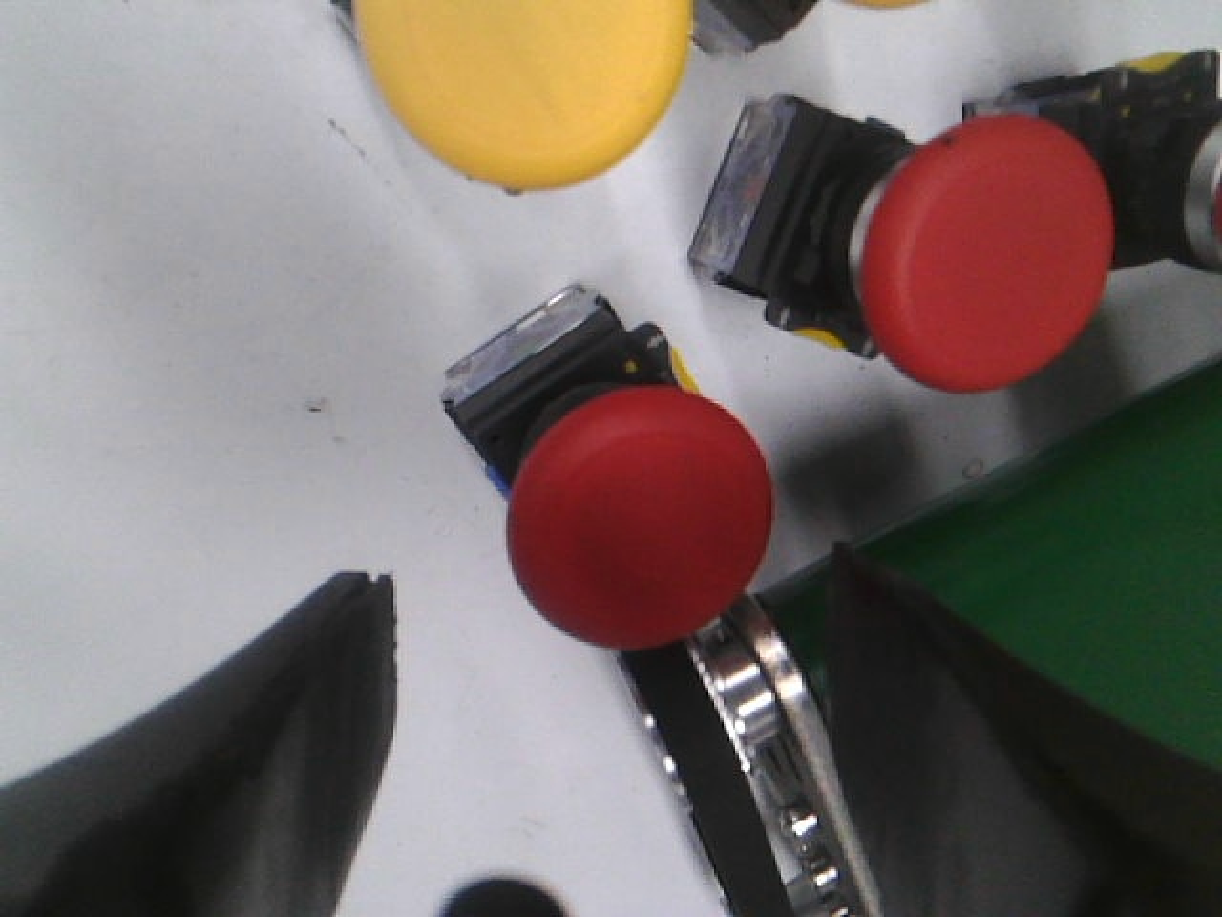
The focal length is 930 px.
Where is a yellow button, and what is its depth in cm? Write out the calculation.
Location: (531, 94)
Endpoints: (384, 94), (673, 94)
Size in pixels = 673 - 384 = 289 px
Physical size ≈ 3.4 cm
Distance from the camera = focal length · physical size / size in pixels = 930 · 3.4 / 289 = 10.9 cm
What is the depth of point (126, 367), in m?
0.176
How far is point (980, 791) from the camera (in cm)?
8.3
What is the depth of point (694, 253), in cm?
19.7
